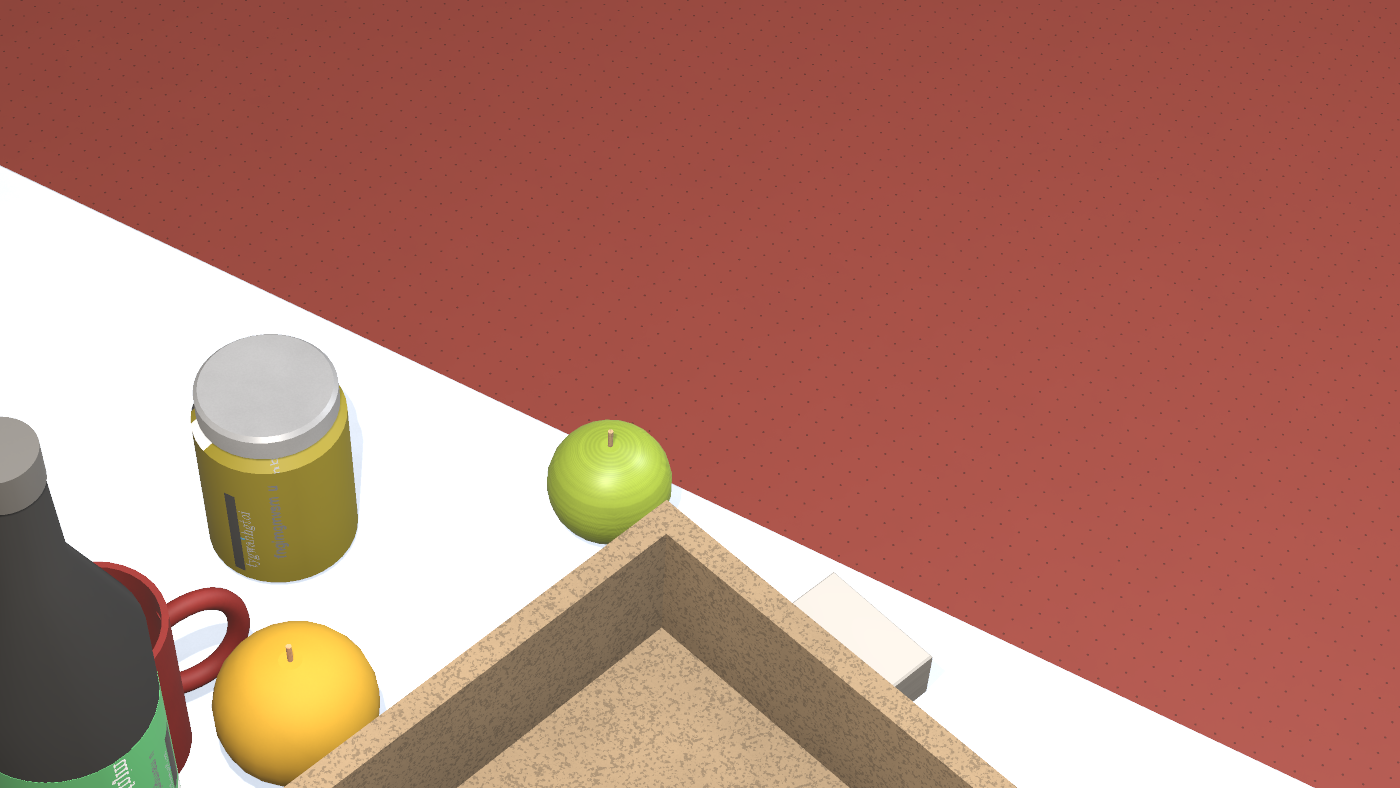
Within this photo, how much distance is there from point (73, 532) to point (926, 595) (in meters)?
0.885

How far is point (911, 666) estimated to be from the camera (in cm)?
117.0

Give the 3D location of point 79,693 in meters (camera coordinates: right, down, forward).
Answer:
(-0.227, 0.110, 0.945)

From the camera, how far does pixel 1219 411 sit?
211.3cm

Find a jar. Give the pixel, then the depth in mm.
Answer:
(274, 458), 1154 mm

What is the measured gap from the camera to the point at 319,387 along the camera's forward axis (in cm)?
116.2

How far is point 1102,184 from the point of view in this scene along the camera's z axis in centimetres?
228.1

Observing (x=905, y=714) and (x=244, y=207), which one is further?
(x=244, y=207)

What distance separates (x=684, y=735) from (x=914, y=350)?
3.301 ft

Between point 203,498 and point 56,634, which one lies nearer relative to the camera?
point 56,634

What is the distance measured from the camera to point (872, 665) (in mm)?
1170

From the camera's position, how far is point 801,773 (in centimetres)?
116.2

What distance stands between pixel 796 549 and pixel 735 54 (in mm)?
1189

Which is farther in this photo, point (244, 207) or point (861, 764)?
point (244, 207)

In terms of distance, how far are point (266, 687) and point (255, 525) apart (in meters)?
0.102

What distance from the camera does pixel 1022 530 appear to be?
79.70 inches

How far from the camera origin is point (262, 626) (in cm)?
120.6

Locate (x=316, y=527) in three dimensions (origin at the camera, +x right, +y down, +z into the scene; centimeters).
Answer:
(-17.7, 6.2, 119.5)
